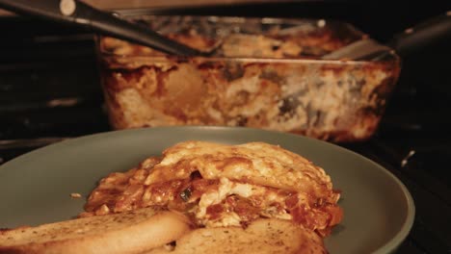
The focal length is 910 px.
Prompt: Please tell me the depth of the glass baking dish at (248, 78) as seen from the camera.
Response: Approximately 73.0 centimetres.

